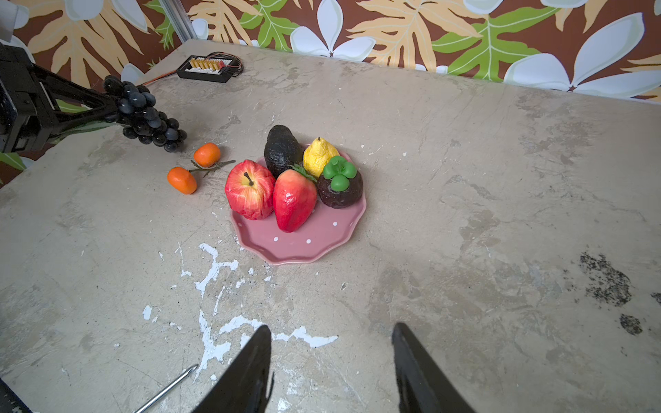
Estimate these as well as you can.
| the crowded fruit bowl at (296, 253) side relative to gripper (left/right) | left |
| TCP to the crowded fruit bowl at (296, 253) along tool axis | 19 cm |
